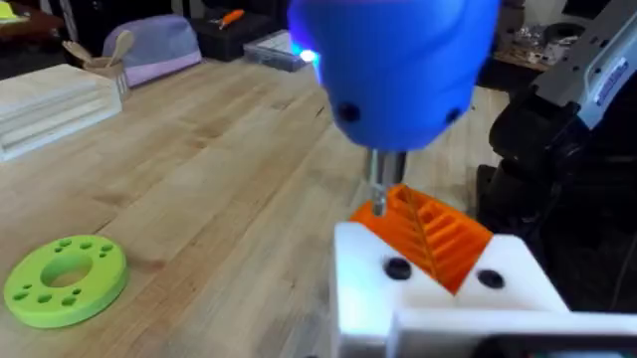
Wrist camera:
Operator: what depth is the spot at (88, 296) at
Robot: 11.6 in
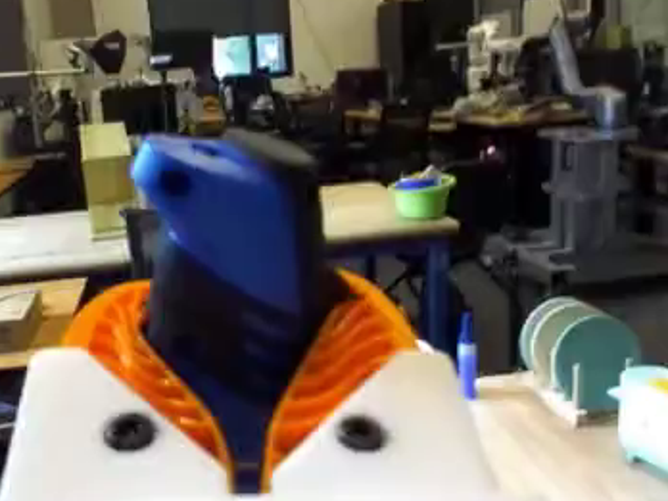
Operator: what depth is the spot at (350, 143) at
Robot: 187.0 in
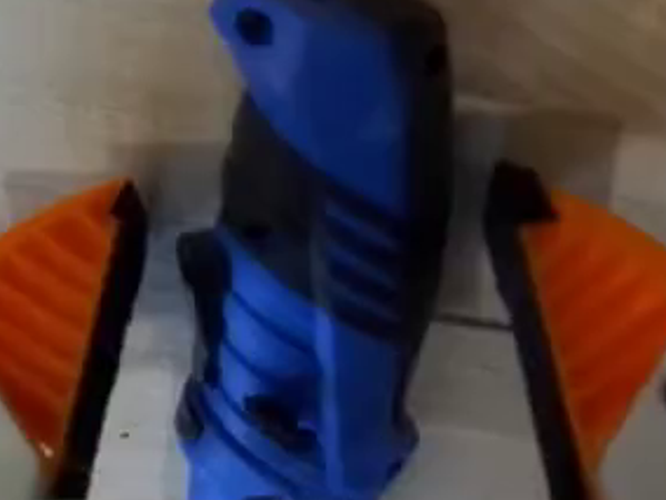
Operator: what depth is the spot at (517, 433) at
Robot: 9.7 in
